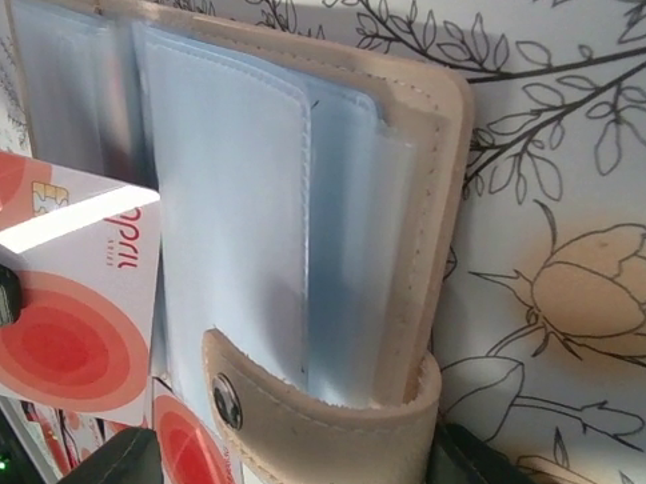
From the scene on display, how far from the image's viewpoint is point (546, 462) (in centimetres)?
8.2

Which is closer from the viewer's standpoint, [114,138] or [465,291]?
[465,291]

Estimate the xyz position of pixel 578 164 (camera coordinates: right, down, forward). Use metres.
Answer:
(0.029, -0.009, 0.067)

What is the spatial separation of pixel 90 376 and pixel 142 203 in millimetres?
64

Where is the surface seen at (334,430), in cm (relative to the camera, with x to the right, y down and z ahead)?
(0.1, 2.7, 8.1)

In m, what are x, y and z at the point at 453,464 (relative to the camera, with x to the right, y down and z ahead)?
(0.018, 0.031, 0.081)

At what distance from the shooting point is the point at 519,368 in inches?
3.19

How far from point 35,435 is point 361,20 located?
1.419 ft

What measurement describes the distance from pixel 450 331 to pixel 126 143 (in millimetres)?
84

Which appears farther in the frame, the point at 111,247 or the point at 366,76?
the point at 111,247

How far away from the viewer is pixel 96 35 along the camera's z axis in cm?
12.1

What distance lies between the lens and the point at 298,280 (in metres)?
0.097

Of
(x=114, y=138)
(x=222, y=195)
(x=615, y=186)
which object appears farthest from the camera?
(x=114, y=138)

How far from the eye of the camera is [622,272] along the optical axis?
0.219 feet

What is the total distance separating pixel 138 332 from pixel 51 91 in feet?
0.226

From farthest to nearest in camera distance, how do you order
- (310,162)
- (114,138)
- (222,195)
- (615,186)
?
(114,138) > (222,195) > (310,162) > (615,186)

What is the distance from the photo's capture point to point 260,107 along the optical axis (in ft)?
0.298

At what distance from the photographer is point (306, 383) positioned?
10.4cm

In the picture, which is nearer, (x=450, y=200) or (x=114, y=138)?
(x=450, y=200)

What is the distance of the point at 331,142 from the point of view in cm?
8.2

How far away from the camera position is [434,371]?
3.51 inches

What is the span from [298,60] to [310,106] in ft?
0.036
